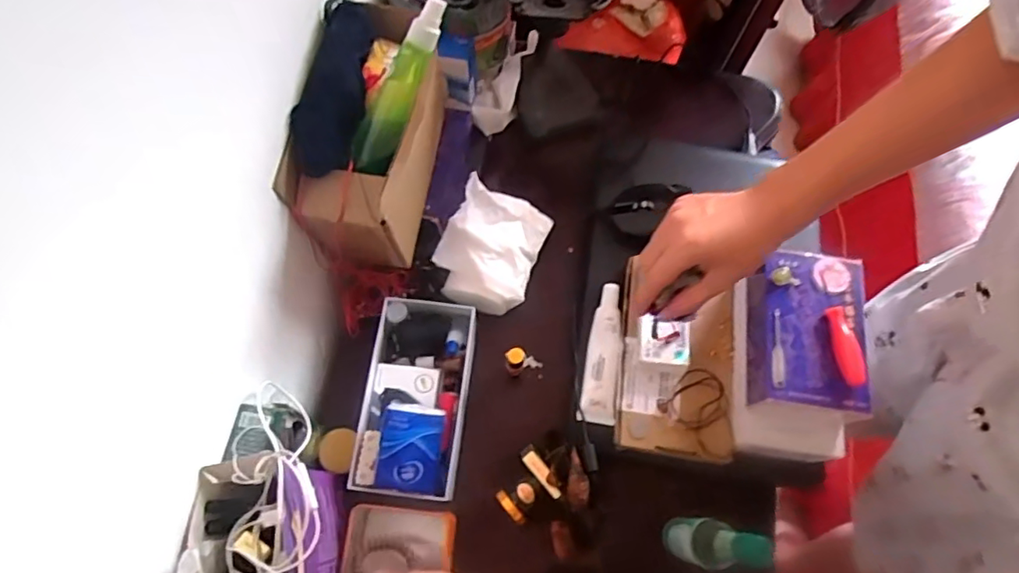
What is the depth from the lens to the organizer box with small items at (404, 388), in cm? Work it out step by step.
Edge pixels: (428, 302), (399, 496)
Actual size across the view ≈ 19.4 cm
Size in the image = √((428 − 399)² + (496 − 302)²) = 196 px
Focal length ≈ 580 px
Depth = focal length × actual size / size in the image = 580 × 19.4 / 196 = 57.4 cm
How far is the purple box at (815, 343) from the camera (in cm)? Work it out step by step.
Edge pixels: (809, 252), (809, 405)
Actual size across the view ≈ 14.1 cm
Size in the image = 405 − 252 = 153 px
Depth = focal length × actual size / size in the image = 580 × 14.1 / 153 = 53.5 cm
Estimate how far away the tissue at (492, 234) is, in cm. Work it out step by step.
Edge pixels: (514, 196), (464, 305)
Actual size across the view ≈ 12.8 cm
Size in the image = √((514 − 464)² + (305 − 196)²) = 120 px
Depth = focal length × actual size / size in the image = 580 × 12.8 / 120 = 61.9 cm
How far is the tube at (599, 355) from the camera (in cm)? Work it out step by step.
Edge pixels: (609, 283), (595, 423)
Actual size across the view ≈ 14.6 cm
Size in the image = √((609 − 595)² + (423 − 283)²) = 141 px
Depth = focal length × actual size / size in the image = 580 × 14.6 / 141 = 60.1 cm
